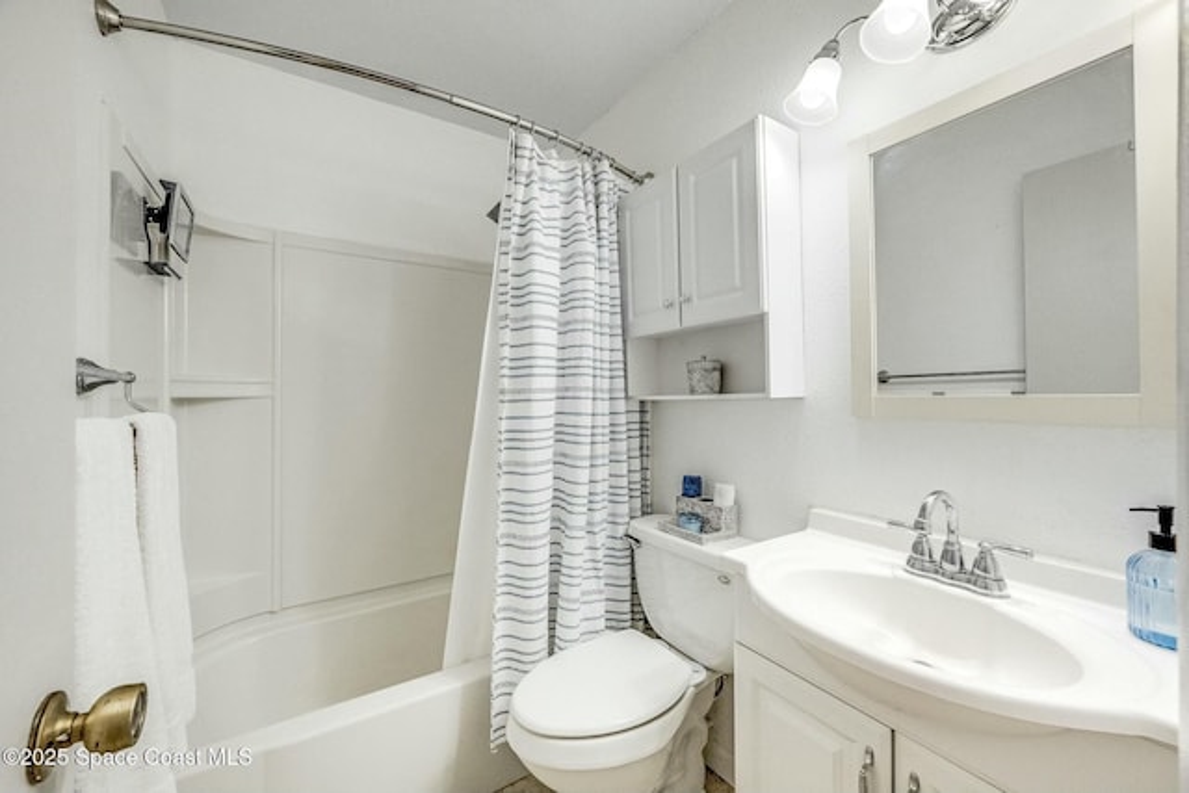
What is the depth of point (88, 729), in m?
0.438
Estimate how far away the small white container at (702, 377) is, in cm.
154.5
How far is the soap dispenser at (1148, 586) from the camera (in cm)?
73.5
